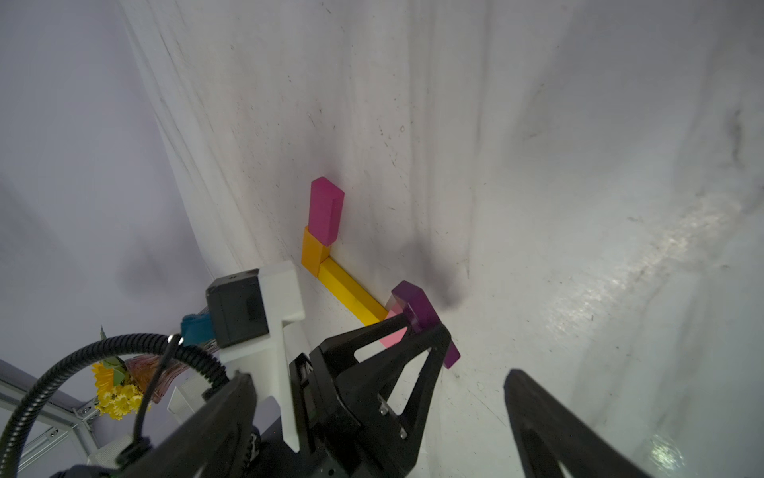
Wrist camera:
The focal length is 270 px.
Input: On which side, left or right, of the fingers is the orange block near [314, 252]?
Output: That's left.
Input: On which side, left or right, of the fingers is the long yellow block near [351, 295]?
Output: That's left.
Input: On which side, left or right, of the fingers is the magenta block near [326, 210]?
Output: That's left.
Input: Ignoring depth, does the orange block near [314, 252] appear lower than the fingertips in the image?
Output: No.
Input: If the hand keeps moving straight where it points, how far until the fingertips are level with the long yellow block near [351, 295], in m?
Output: 0.17 meters or so.
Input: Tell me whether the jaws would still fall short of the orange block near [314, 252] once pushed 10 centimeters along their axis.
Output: Yes
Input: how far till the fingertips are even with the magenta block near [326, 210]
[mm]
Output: The magenta block near [326, 210]: 166 millimeters.
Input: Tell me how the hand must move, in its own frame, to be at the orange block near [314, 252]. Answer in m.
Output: It's 0.07 meters to the left, 0.06 meters down and 0.19 meters forward.
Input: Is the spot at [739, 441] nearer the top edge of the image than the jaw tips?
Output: No.
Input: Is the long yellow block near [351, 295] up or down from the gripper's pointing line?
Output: Move the gripper down.
